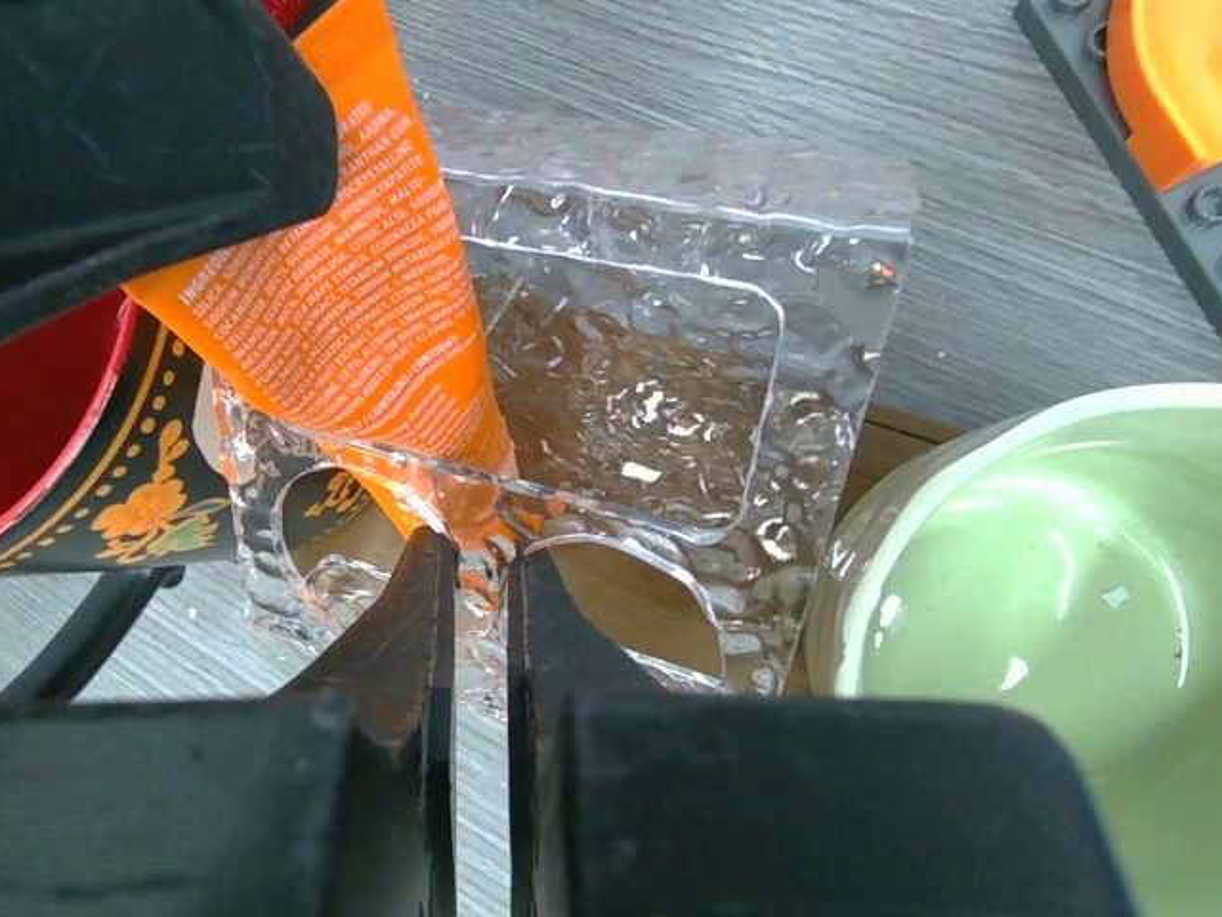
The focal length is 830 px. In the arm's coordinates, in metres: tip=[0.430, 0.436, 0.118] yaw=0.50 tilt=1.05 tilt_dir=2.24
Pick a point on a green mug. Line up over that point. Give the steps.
Green mug: at (1062, 577)
Going straight down, the gripper lands at: (583, 563)
Gap right in the picture ≈ 0.113 m
Gap up in the picture ≈ -0.004 m
Picture right, in the arm's axes = (cos(yaw), sin(yaw)) = (cos(0.50), sin(0.50)) = (0.878, 0.479)
Picture up, in the arm's axes = (-sin(yaw), cos(yaw)) = (-0.479, 0.878)
Move = gap right · picture right + gap up · picture up = 0.113 · (0.878, 0.479) + (-0.004) · (-0.479, 0.878) = (0.101, 0.051) m
Target = tip + move = (0.430, 0.436) + (0.101, 0.051) = (0.531, 0.487) m
Distance to move = √(0.101² + 0.051²) = 0.113 m
Lined up already (within 0.02 m)? 0.113 ≥ 0.02, so no
